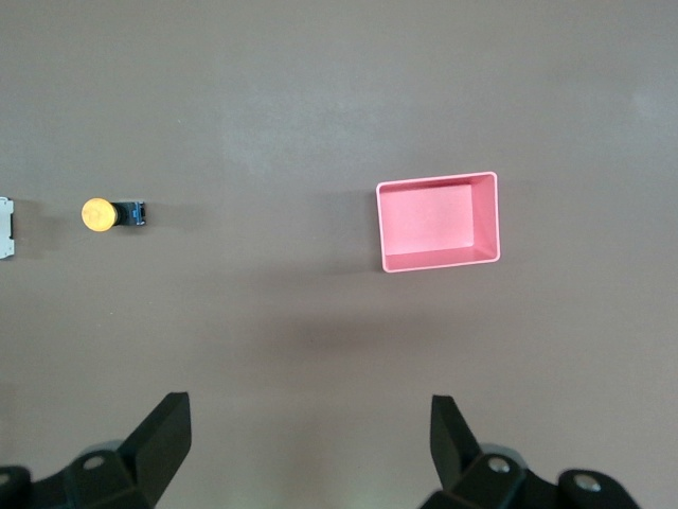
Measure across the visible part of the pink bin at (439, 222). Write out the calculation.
True span: about 15.0 cm
Edges: (380, 228), (497, 216)
Span in pixels = sqrt((497 - 380)^2 + (228 - 216)^2) = 118 px
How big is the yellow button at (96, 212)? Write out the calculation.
True span: about 3.9 cm
Edges: (86, 202), (110, 226)
Span in pixels = sqrt((110 - 86)^2 + (226 - 202)^2) = 34 px
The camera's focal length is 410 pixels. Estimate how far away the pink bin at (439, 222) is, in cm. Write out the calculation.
Distance from the camera = focal length * true span / span in pixels = 410 * 15.0 / 118 = 52.1 cm
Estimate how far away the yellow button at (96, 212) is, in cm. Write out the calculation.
Distance from the camera = focal length * true span / span in pixels = 410 * 3.9 / 34 = 47.0 cm
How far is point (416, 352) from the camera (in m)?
0.590
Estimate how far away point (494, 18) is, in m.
0.519
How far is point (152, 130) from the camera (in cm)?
53.3
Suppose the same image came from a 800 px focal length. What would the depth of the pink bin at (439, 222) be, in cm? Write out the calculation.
Distance from the camera = focal length * true span / span in pixels = 800 * 15.0 / 118 = 101.7 cm
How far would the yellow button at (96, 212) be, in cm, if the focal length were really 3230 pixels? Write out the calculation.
Distance from the camera = focal length * true span / span in pixels = 3230 * 3.9 / 34 = 370.5 cm
